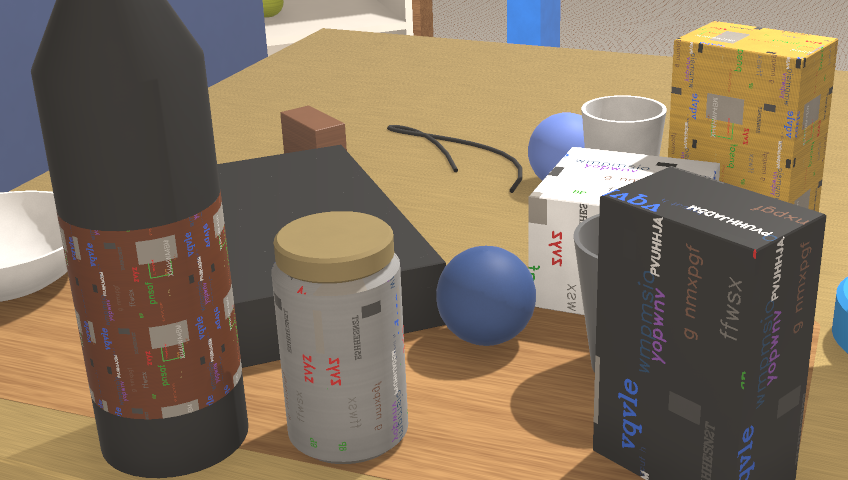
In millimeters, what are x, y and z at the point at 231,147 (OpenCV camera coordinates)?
(-191, -92, 1162)

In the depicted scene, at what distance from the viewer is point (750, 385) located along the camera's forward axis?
577mm

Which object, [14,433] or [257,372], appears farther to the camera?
[257,372]

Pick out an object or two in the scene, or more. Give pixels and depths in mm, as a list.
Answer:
- jar (340, 336): 631 mm

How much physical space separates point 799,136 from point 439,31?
3.755 metres

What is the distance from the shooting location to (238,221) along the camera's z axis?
871 mm

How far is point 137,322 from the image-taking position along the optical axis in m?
0.625

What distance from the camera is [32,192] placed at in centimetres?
95.2

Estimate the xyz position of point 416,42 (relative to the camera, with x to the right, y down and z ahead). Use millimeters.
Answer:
(-10, -251, 1487)

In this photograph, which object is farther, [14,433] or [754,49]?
[754,49]

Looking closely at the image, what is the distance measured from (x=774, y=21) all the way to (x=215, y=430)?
414.0 centimetres

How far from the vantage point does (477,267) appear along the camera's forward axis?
0.757 m

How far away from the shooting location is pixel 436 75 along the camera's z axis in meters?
1.355

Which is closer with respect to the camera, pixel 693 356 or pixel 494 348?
pixel 693 356

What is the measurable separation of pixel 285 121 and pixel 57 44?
0.533 meters

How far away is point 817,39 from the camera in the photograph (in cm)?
82.1

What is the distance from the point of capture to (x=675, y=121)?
2.814 feet

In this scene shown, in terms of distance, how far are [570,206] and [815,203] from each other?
20.6cm
